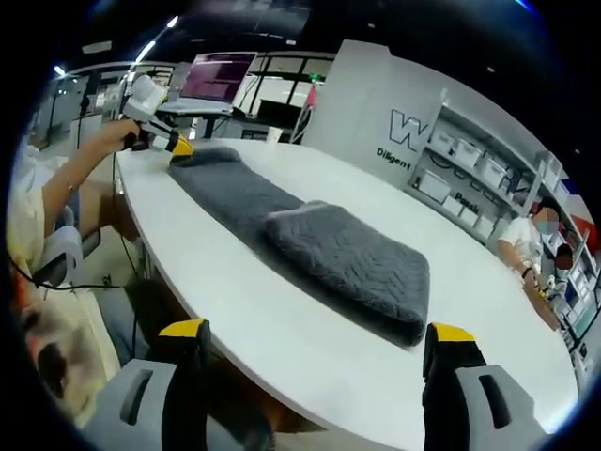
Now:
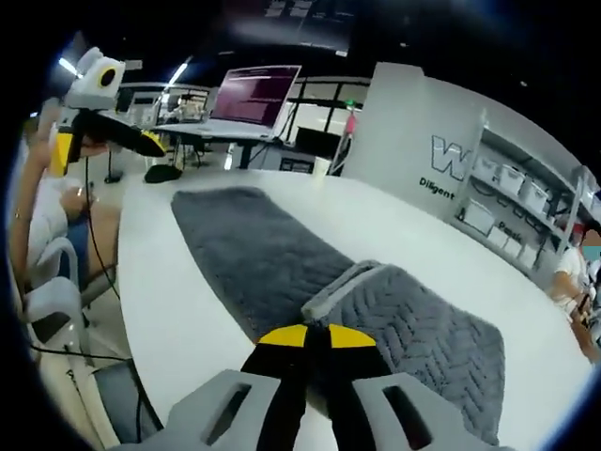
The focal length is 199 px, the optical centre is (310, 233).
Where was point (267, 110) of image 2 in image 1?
[228, 89]
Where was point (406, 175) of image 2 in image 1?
[363, 145]
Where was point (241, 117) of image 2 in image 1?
[206, 96]
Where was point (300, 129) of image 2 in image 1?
[262, 101]
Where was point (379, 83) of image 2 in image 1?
[344, 59]
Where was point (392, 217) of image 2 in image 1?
[330, 173]
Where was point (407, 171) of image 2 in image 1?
[364, 142]
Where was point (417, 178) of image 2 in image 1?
[374, 149]
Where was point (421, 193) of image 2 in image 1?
[378, 162]
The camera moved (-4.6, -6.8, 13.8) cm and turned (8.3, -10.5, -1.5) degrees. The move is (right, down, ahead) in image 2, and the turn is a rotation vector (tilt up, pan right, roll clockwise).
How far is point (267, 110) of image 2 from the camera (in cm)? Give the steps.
In image 1: (228, 89)
Lens distortion: too large to triangulate
Depth by eye ≈ 50.4 cm
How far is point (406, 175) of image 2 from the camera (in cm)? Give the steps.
In image 1: (363, 145)
Lens distortion: too large to triangulate
Depth by eye ≈ 244.3 cm
